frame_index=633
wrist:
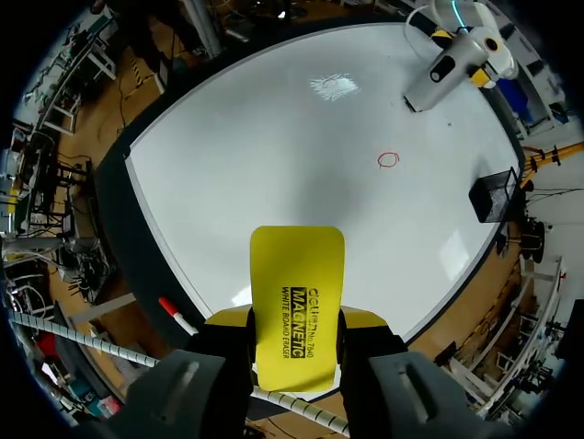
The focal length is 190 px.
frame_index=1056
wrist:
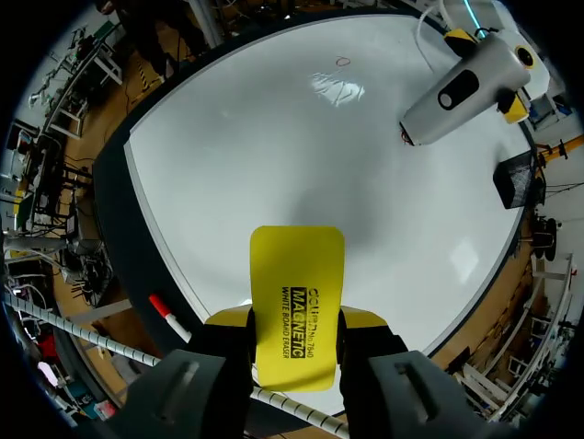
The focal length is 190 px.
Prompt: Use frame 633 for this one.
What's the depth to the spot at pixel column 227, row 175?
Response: approx. 25.8 cm

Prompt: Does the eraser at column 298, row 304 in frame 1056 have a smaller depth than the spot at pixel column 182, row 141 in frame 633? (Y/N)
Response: Y

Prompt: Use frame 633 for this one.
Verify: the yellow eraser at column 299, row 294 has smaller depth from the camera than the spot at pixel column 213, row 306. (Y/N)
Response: Y

